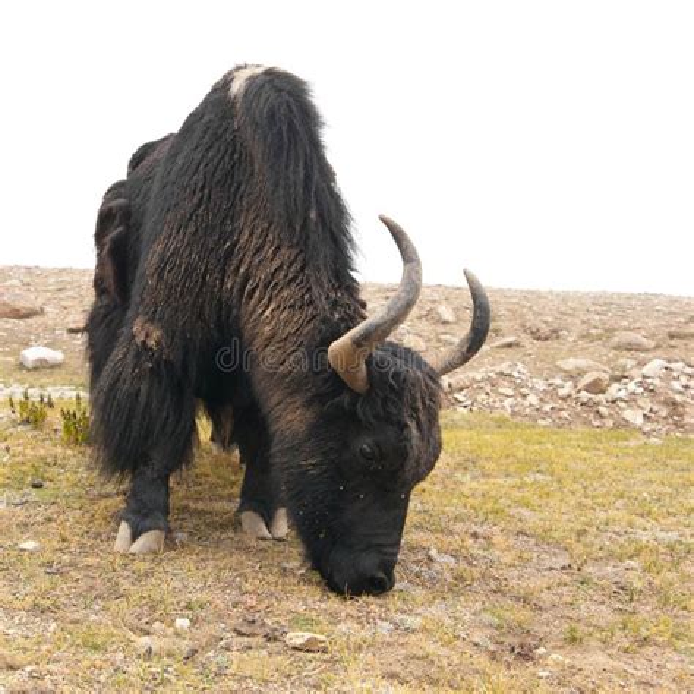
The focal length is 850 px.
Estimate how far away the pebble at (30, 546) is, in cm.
468.9
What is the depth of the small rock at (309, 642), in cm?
357.0
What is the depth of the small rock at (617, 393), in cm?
1252.3
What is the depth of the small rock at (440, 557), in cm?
527.7
